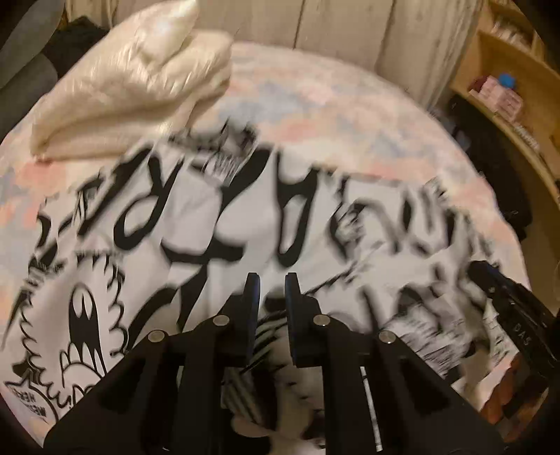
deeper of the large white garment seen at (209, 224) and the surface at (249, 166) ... The surface at (249, 166)
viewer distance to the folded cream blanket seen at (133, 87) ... 17.8cm
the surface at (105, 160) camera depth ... 21.3cm
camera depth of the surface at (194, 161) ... 21.9cm
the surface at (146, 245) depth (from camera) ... 16.2cm
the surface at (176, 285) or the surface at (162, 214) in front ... The surface at (176, 285)
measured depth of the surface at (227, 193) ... 20.7cm
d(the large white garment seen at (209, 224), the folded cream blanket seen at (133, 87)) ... 19.8cm
